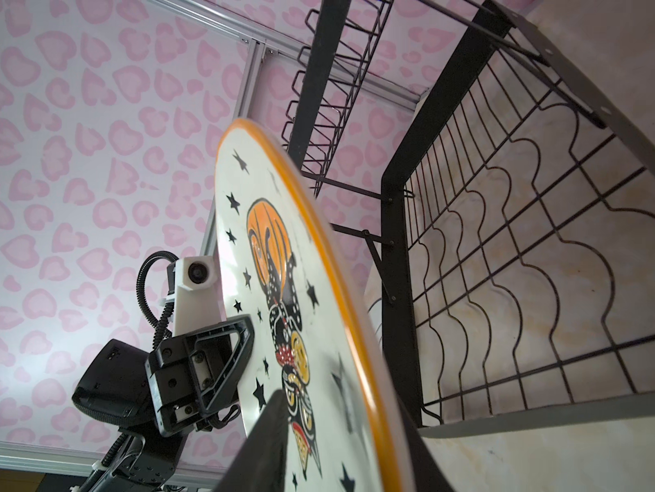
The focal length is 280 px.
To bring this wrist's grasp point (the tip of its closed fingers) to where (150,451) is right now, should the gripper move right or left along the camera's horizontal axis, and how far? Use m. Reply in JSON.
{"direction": "left", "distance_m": 0.185}

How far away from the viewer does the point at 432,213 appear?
41.5 cm

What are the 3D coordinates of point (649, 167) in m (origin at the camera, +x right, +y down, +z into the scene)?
(0.161, -0.037, 0.137)

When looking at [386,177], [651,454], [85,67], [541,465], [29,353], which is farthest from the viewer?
[29,353]

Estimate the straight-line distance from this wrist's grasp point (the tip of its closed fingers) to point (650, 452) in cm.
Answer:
21.0

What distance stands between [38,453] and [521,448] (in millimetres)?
1029

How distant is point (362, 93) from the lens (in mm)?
698

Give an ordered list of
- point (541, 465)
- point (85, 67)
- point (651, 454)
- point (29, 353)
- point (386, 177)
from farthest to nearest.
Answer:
point (29, 353)
point (85, 67)
point (386, 177)
point (541, 465)
point (651, 454)

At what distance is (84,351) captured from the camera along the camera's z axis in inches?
26.69

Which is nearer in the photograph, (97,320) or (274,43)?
(274,43)

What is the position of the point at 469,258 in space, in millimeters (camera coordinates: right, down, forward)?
(161, 13, 311)

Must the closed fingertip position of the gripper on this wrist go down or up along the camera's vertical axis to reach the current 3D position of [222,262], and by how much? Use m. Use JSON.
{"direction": "up", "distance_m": 0.039}

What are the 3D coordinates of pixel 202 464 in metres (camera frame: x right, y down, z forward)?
(-0.330, 0.541, 0.724)

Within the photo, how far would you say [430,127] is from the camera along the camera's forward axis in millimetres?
455

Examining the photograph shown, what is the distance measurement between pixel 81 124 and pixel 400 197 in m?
0.72

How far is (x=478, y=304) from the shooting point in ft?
0.93

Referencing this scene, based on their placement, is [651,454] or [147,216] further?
[147,216]

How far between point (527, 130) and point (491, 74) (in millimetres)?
137

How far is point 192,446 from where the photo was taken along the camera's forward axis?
716mm

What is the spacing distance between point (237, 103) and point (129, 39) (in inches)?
10.34

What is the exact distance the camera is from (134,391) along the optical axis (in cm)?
27.1

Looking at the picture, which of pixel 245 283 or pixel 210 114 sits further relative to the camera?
pixel 210 114

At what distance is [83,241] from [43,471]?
53.8 centimetres

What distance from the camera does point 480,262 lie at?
29.4cm

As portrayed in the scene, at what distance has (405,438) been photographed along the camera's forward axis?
0.206 ft

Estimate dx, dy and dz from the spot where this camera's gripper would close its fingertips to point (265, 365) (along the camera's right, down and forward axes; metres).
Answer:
(-0.038, 0.019, 0.077)

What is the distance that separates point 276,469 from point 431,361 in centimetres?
30.6
